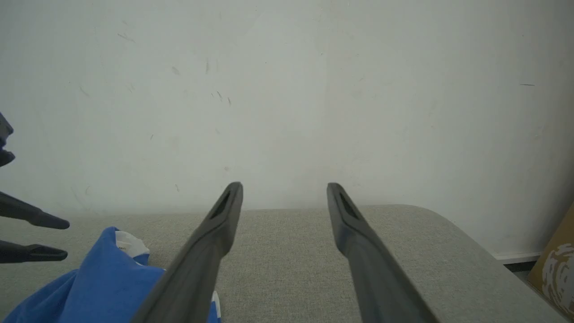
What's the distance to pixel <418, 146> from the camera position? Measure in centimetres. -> About 50.4 cm
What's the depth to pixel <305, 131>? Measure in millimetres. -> About 486 mm
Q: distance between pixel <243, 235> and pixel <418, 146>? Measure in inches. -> About 17.0 in
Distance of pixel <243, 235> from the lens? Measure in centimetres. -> About 35.2 cm
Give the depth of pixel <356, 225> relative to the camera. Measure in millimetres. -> About 76 mm
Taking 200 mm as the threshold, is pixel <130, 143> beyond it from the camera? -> Yep
